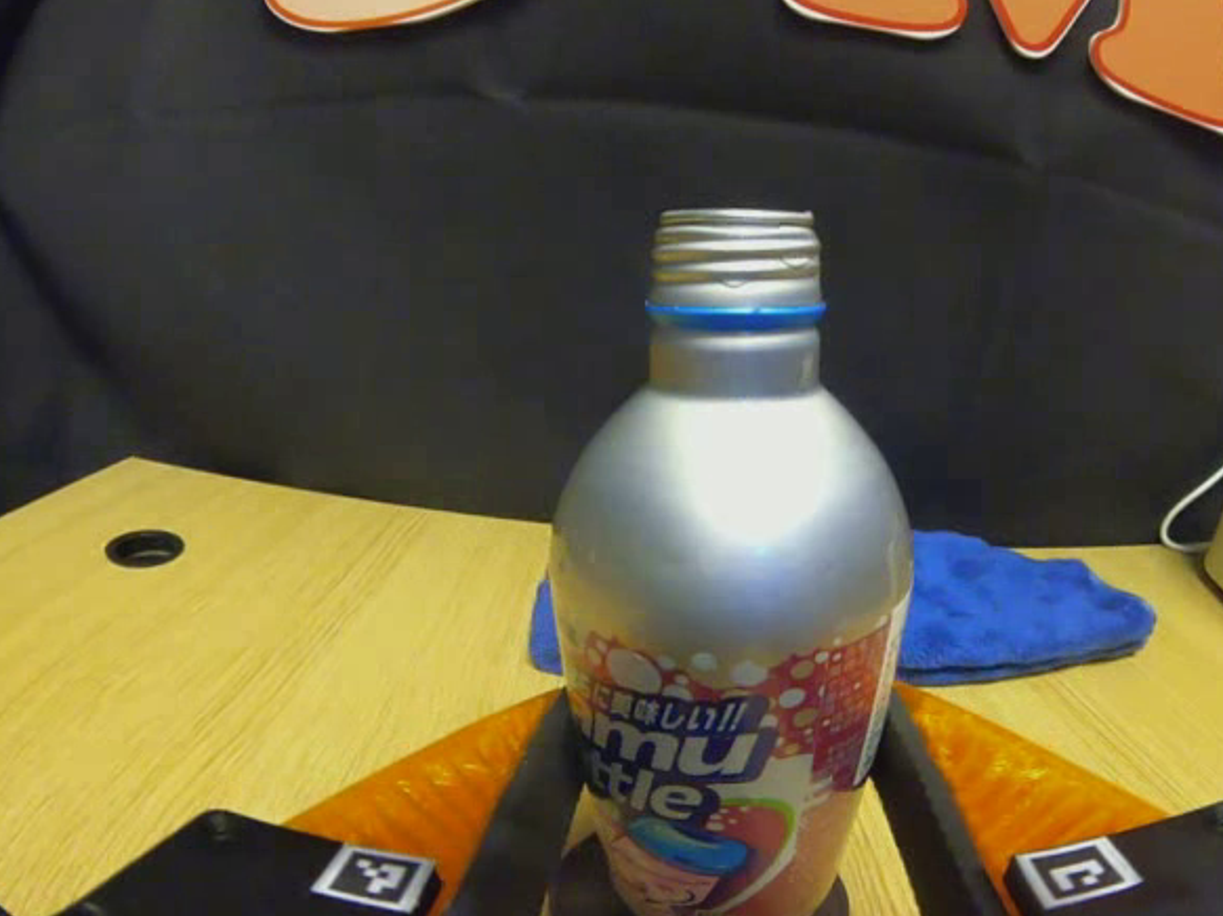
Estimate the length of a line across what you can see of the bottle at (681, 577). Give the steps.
Real size ≈ 5.7 cm
Edges: (549, 577), (910, 577)
Size in the image = 910 - 549 = 361 px
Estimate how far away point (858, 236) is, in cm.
36.0
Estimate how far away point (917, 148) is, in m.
0.343
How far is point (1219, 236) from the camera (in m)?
0.373
